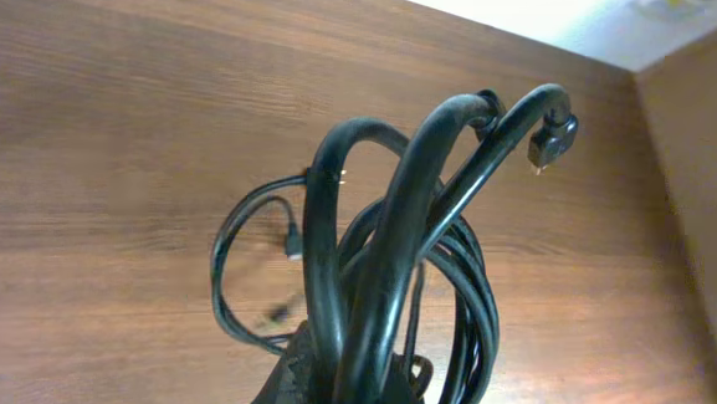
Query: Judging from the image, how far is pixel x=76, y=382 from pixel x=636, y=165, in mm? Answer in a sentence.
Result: The distance of pixel x=76, y=382 from pixel x=636, y=165 is about 967 mm.
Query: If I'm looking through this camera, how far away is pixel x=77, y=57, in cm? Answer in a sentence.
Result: In camera coordinates, pixel x=77, y=57 has a depth of 42 cm.
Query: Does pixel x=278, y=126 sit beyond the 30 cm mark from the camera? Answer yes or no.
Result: yes
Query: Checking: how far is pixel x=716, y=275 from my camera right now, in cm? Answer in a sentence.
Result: In this image, the depth of pixel x=716, y=275 is roughly 78 cm.
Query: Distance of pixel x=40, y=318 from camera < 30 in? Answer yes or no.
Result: yes
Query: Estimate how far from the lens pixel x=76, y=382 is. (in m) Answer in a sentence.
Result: The distance between the lens and pixel x=76, y=382 is 0.34 m.
